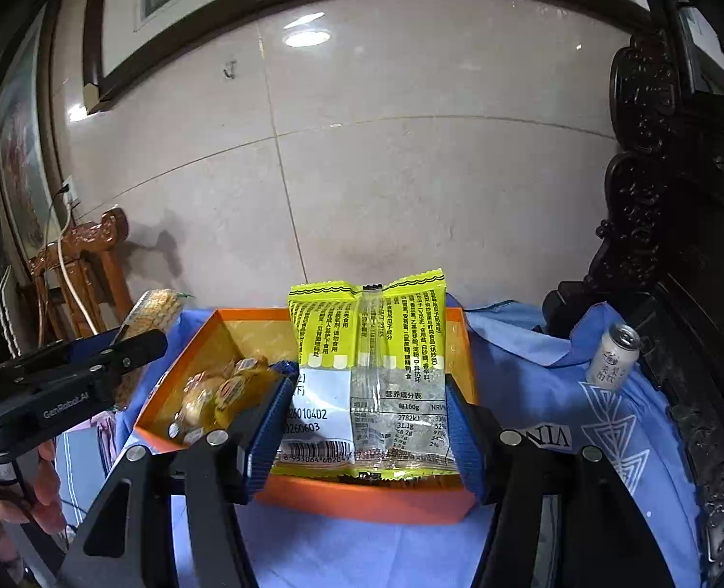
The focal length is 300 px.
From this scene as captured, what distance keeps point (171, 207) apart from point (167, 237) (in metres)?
0.072

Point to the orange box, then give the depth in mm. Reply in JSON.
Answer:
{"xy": [364, 499], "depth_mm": 183}

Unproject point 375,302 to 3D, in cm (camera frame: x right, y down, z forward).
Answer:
(0.6, 0.4, 13.7)

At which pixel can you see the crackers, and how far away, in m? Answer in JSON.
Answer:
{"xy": [152, 313], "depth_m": 0.170}

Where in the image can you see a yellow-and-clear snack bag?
(369, 376)

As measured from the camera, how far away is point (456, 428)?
9.0cm

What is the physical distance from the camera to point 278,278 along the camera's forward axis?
50.5 centimetres

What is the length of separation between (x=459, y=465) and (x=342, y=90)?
1.343 feet

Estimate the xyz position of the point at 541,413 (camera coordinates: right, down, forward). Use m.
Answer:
(0.225, 0.148, 0.300)

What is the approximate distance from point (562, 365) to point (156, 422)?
1.707 feet

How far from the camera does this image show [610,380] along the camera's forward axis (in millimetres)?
281

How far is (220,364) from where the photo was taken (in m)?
0.387

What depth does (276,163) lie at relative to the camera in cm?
39.4

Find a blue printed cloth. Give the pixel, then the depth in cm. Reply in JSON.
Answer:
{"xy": [533, 371], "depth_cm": 34.4}

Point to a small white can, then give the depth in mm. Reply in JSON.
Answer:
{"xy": [614, 357], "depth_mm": 269}

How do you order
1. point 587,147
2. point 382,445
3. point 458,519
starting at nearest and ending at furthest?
point 382,445
point 458,519
point 587,147

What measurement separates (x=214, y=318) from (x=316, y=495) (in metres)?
0.285

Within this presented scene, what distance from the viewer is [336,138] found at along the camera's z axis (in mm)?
363

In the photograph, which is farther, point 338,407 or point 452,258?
point 452,258

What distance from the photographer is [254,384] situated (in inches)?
10.99

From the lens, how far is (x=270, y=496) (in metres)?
0.231

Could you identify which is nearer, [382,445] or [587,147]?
[382,445]
